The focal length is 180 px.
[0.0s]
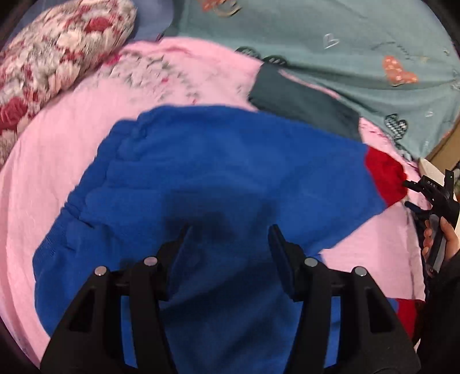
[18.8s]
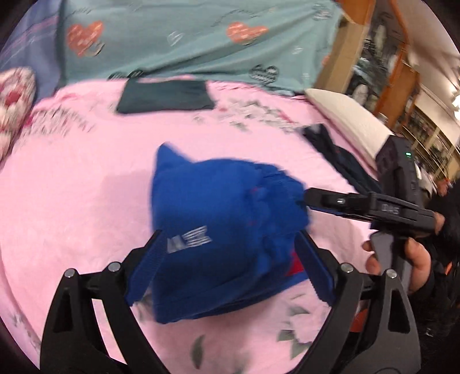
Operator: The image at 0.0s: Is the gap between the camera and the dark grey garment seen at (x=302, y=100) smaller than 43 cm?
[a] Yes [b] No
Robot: [a]
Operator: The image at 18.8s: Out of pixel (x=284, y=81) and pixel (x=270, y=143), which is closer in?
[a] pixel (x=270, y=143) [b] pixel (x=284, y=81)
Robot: [a]
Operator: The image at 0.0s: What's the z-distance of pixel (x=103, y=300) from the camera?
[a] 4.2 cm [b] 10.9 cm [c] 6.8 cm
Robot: [a]
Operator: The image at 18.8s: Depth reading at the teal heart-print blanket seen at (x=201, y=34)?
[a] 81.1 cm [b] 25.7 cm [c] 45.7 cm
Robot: [c]
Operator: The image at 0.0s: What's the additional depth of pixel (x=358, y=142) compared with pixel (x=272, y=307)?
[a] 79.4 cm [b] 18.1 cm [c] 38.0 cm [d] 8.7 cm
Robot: [b]
